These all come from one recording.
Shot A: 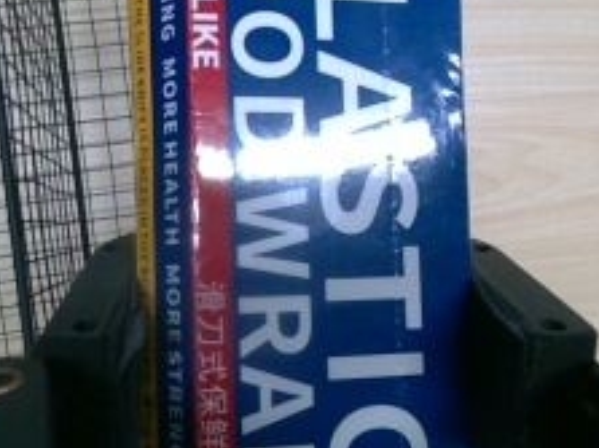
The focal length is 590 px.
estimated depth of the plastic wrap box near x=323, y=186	3.3 in.
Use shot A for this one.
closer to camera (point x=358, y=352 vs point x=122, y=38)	Point x=358, y=352.
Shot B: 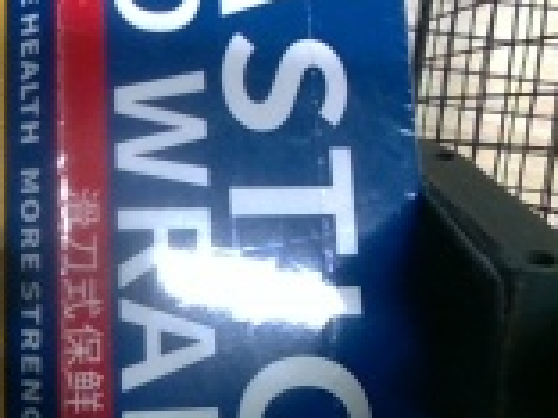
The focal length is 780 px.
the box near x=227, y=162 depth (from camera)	3.2 in.
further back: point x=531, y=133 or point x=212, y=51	Point x=531, y=133.
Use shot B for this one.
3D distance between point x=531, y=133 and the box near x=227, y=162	10.9 in.
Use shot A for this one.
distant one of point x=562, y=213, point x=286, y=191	Point x=562, y=213.
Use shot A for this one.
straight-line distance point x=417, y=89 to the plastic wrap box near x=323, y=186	0.8 in.
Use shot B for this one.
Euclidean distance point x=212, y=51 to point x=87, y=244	1.0 in.
